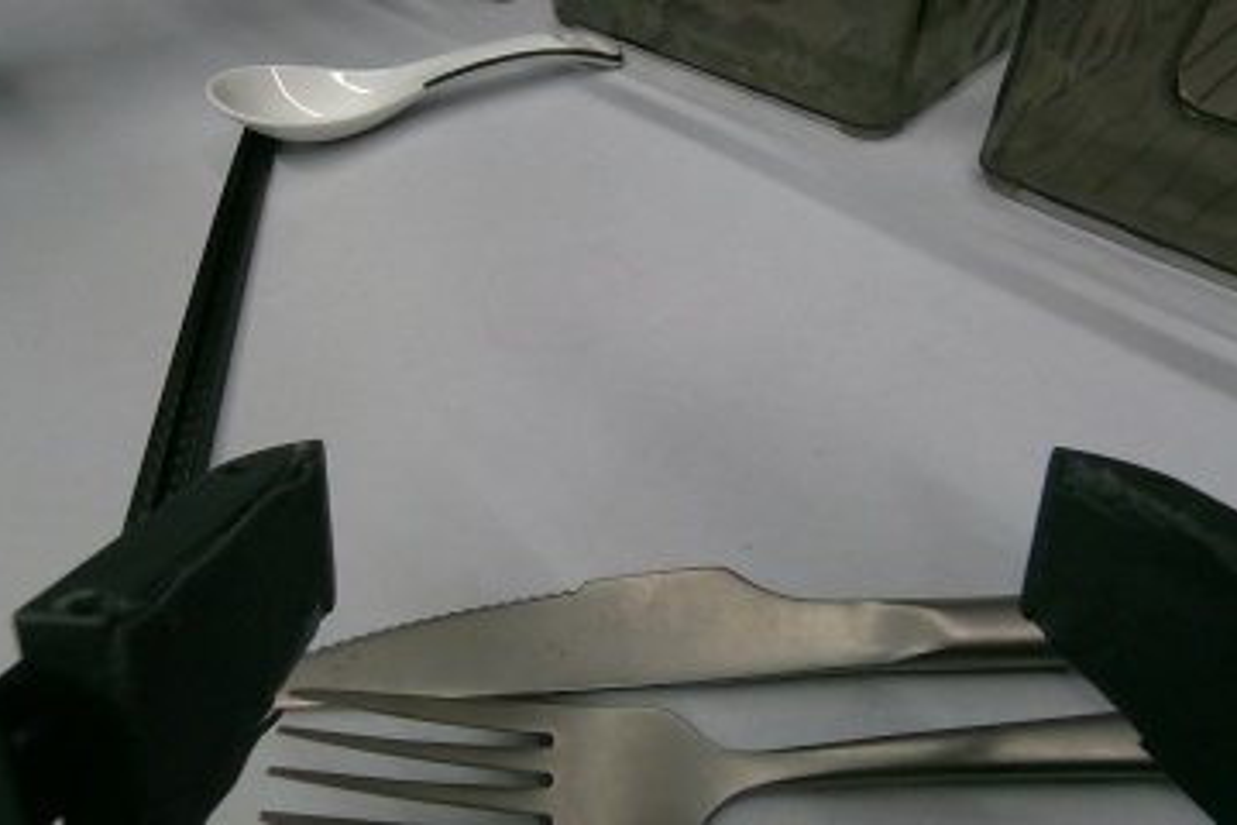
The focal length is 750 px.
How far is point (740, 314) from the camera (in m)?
0.174
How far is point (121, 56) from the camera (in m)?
0.325
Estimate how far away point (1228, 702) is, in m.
0.065
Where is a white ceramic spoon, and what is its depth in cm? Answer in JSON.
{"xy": [304, 104], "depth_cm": 24.7}
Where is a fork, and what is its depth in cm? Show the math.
Location: (623, 764)
Edges: (383, 755), (1128, 779)
Size in pixels = sqrt((1128 - 383)^2 + (779 - 755)^2) = 745 px
Physical size ≈ 11.0 cm
Depth = focal length * physical size / size in pixels = 750 * 11.0 / 745 = 11.1 cm
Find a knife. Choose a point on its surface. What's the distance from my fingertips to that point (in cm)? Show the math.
Where the fingertips would meet: at (659, 456), depth ≈ 11.2 cm
Knife: at (675, 627), depth ≈ 12.7 cm
Ahead = object depth - fingertip depth = 12.7 - 11.2 = 1.5 cm
Right of the fingertips ≈ 0.4 cm
Down from the fingertips ≈ 3.0 cm
Straight-line distance = sqrt(ahead^2 + right^2 + down^2) = sqrt(1.5^2 + 0.4^2 + 3.0^2) = 3.4 cm
